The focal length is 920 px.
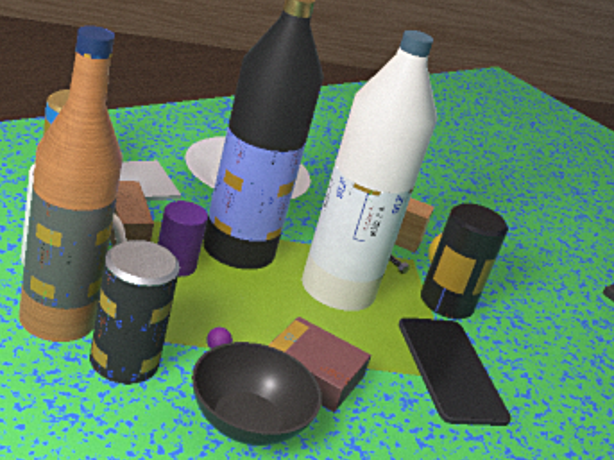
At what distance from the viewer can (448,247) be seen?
1038mm

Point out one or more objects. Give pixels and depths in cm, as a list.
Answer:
- bowl (255, 392): 87.8 cm
- block (414, 224): 116.5 cm
- box (324, 358): 90.6 cm

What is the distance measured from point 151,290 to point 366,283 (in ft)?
1.00

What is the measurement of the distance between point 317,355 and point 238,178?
0.715ft

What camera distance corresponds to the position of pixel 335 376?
0.89 metres

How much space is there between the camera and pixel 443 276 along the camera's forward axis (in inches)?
41.38

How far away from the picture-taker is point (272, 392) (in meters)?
0.88

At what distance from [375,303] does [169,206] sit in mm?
261

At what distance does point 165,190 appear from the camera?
1.15m

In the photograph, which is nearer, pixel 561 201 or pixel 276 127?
pixel 276 127

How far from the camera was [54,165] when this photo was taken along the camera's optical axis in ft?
2.56

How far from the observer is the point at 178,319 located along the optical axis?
37.41 inches

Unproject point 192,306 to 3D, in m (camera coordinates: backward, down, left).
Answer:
(-0.974, 0.081, 0.121)

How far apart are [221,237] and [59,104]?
9.24 inches

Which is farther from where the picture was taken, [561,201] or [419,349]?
[561,201]

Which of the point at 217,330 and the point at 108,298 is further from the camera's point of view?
the point at 217,330

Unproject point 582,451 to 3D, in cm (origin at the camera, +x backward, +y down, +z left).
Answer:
(-93.4, 21.9, -27.1)

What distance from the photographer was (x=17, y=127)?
3.954ft
